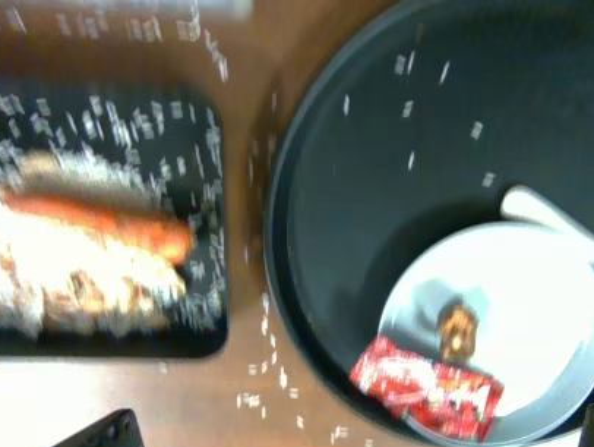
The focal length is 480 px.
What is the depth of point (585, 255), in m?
0.373
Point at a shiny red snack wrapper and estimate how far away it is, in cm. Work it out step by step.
Position in the image: (438, 393)
Opposite edges: (414, 418), (435, 362)
Size in the image = √((435 - 414)² + (418 - 362)²) = 60 px
True size ≈ 4.9 cm
Distance from the camera = focal length × true size / size in the image = 480 × 4.9 / 60 = 39.2 cm
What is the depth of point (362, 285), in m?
0.372
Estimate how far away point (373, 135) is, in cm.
34.4
